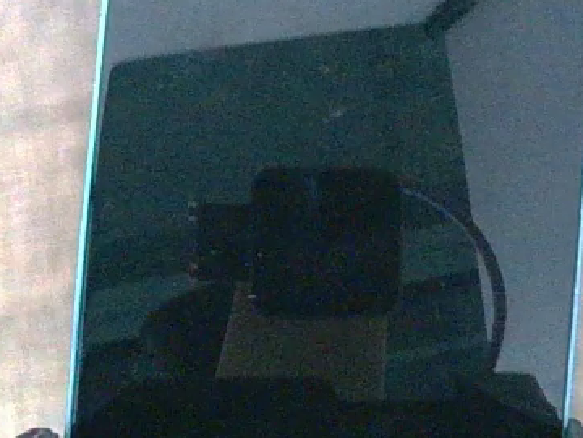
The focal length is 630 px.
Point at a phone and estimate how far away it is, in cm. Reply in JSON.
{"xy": [337, 190], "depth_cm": 9.2}
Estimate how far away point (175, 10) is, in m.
0.093
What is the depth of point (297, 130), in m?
0.093
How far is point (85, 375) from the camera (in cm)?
9.1
